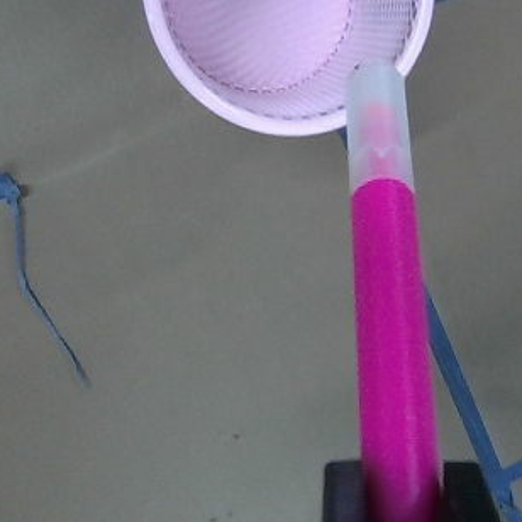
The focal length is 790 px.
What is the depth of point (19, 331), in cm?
34.9
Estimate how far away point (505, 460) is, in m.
0.42
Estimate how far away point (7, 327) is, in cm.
34.7
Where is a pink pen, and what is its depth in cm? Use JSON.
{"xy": [399, 441], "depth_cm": 15.3}
